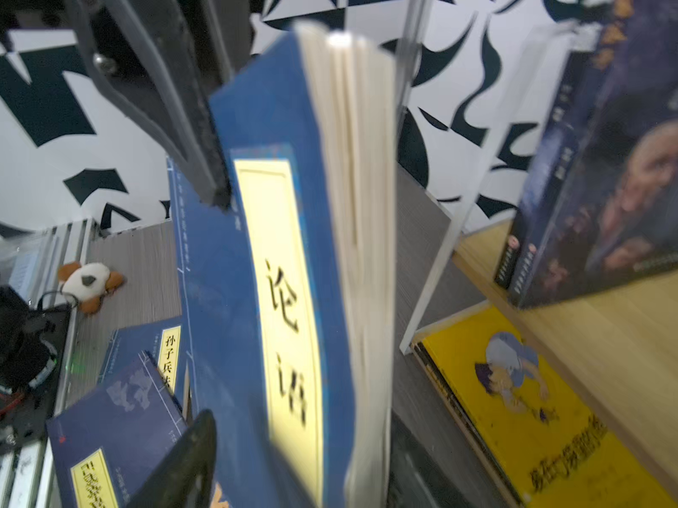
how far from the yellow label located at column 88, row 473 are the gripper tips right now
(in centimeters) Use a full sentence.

The distance separating the yellow label located at column 88, row 473 from the fingertips is 36.5 cm.

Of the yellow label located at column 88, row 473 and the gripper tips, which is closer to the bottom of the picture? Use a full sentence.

The yellow label located at column 88, row 473 is closer to the bottom edge than the gripper tips.

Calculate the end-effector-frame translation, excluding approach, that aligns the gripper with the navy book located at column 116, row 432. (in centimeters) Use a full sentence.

Getting the TCP in line with the navy book located at column 116, row 432 takes 21.7 cm left and 24.7 cm down.

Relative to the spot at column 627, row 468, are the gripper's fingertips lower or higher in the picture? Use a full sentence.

In the picture, the gripper's fingertips appear higher than the spot at column 627, row 468.

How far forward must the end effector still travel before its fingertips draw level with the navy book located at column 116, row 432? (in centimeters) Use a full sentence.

Moving straight along its axis, the tool tip reaches the level of the navy book located at column 116, row 432 after 16.0 cm.

